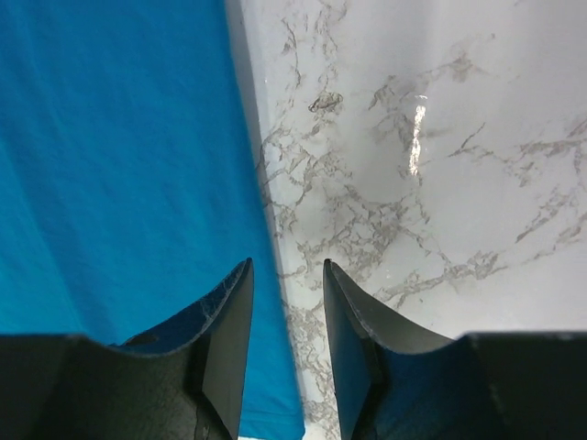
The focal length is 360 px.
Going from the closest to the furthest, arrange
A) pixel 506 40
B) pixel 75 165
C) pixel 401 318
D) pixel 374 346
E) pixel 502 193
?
1. pixel 374 346
2. pixel 401 318
3. pixel 506 40
4. pixel 502 193
5. pixel 75 165

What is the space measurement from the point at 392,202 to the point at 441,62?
0.056 m

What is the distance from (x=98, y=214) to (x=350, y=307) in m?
0.149

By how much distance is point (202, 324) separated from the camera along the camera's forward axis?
85mm

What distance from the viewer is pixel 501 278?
157 mm

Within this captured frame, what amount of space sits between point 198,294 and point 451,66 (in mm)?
159

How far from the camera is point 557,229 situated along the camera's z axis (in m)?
0.144

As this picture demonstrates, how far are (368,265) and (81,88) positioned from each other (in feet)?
0.499

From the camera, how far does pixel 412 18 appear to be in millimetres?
126

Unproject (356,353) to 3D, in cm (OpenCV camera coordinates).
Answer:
(1.4, 2.8, 7.6)

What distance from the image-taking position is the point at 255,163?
0.523ft

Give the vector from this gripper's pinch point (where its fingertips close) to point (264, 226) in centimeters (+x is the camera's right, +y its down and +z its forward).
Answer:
(-1.1, -1.8, 2.1)

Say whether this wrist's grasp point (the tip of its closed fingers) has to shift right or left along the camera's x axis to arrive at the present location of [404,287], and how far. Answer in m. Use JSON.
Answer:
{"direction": "right", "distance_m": 0.055}

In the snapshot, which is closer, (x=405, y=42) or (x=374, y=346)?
(x=374, y=346)

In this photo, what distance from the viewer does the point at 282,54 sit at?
5.47 inches

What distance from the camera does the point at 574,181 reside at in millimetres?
136

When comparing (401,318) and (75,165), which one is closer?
(401,318)

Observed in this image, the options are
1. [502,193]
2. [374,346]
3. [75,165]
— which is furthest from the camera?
[75,165]

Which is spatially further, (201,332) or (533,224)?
(533,224)

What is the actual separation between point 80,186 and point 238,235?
0.278 ft

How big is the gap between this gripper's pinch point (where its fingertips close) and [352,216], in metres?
0.038

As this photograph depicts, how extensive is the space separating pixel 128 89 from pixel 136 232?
2.79 inches

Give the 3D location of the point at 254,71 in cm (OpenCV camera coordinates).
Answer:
(-1.5, -6.0, 14.4)

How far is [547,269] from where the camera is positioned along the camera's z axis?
152 millimetres

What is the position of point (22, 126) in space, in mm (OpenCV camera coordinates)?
(-130, -46, 171)

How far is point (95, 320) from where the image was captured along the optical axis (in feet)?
0.713

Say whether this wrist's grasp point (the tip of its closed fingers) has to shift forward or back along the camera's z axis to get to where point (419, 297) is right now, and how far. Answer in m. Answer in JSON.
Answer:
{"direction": "forward", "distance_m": 0.021}
